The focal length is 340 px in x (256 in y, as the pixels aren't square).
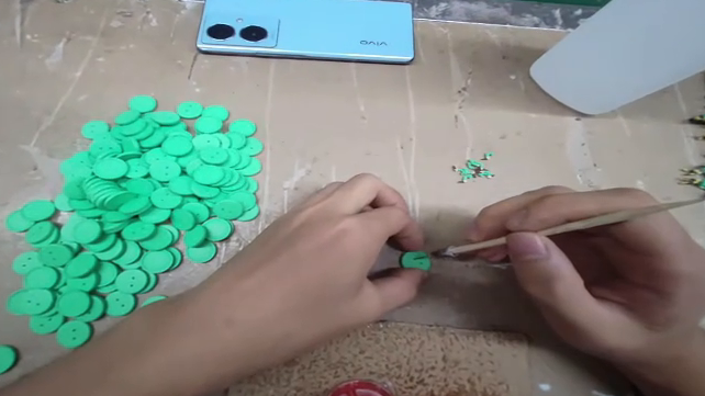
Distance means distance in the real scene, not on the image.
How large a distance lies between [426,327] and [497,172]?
0.139m

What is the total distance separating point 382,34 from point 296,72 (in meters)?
0.077

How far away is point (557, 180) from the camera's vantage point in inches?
10.13

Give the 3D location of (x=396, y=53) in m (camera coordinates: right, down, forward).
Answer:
(0.032, -0.145, 0.255)

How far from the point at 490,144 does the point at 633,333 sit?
15.6 centimetres

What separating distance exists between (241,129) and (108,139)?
86 millimetres

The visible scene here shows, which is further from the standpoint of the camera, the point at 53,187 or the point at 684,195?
the point at 684,195

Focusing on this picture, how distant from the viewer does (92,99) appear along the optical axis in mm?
210

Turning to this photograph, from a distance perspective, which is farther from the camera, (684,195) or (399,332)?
(684,195)

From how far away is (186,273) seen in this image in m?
0.199

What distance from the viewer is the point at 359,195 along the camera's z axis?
0.184 m

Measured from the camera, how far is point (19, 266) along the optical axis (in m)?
0.180

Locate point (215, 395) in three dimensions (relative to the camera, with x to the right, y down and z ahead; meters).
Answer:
(-0.074, 0.139, 0.186)

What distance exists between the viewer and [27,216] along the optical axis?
18.3cm

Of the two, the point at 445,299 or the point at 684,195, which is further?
the point at 684,195

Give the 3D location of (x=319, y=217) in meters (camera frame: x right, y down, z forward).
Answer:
(-0.017, 0.012, 0.165)

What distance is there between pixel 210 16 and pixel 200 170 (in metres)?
0.163

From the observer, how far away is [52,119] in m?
0.204

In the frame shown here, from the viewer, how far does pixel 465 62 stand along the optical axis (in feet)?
0.893

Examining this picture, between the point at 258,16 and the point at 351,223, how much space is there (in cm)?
22.7

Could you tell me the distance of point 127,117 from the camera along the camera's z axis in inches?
8.17
